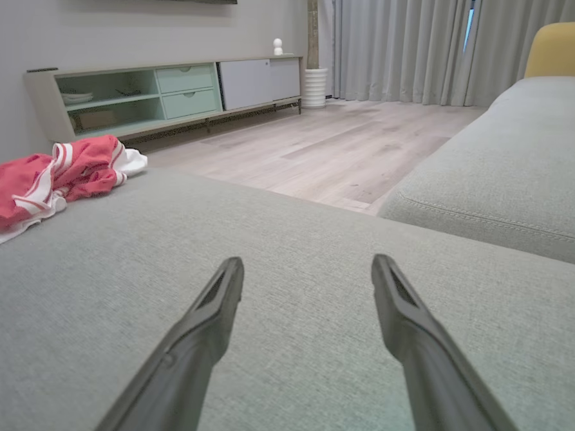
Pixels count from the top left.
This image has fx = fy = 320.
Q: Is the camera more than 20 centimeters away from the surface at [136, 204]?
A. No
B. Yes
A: B
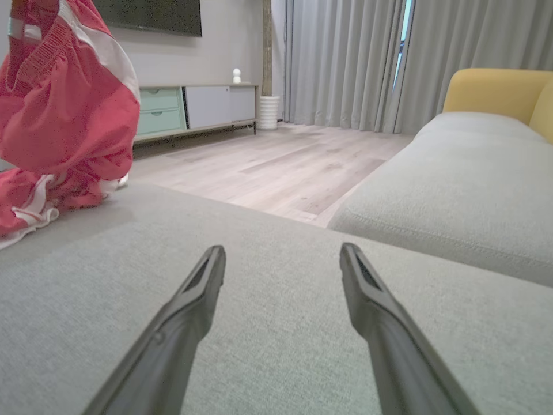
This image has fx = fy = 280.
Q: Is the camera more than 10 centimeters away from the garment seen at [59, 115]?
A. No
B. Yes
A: B
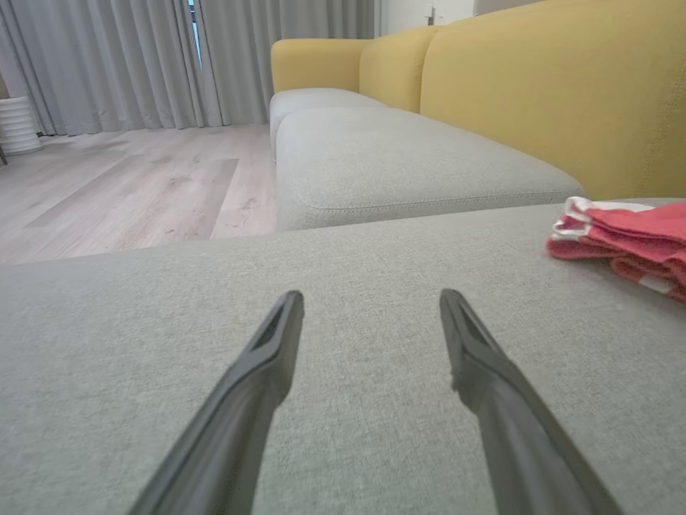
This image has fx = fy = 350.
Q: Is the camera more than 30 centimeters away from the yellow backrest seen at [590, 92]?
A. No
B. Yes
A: B
